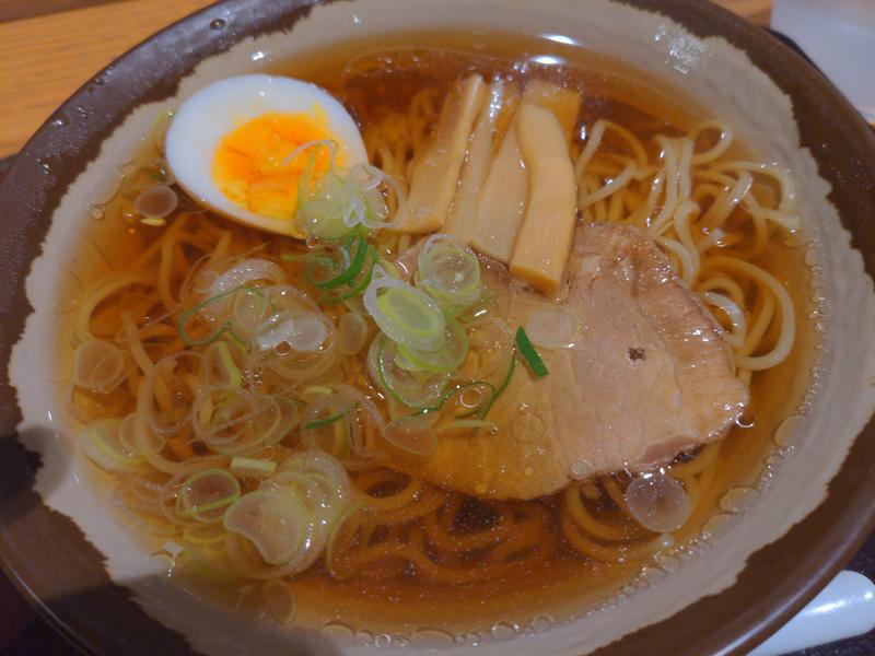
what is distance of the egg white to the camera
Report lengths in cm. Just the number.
24.0

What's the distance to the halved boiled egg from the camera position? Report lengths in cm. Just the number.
23.8

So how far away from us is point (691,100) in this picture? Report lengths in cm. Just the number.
24.8

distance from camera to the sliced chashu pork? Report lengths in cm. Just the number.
20.9

